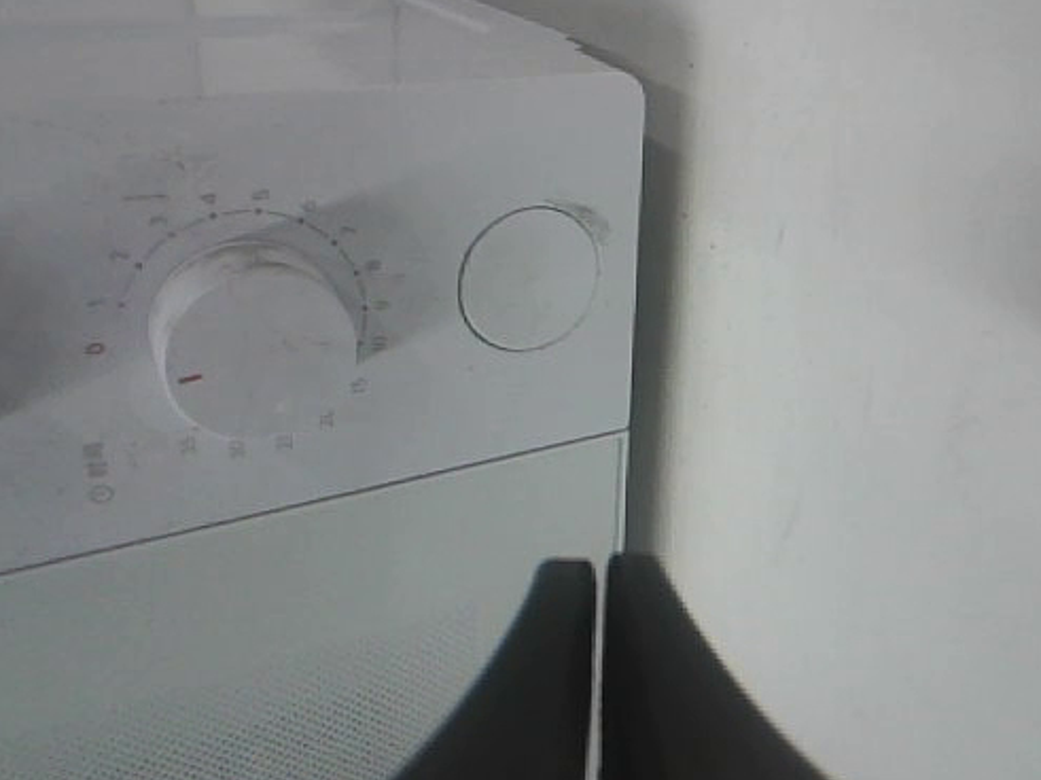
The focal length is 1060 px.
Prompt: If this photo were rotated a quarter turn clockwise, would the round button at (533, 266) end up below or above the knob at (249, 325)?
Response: Below

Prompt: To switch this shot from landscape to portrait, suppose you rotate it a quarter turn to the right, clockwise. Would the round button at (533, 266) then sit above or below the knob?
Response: Below

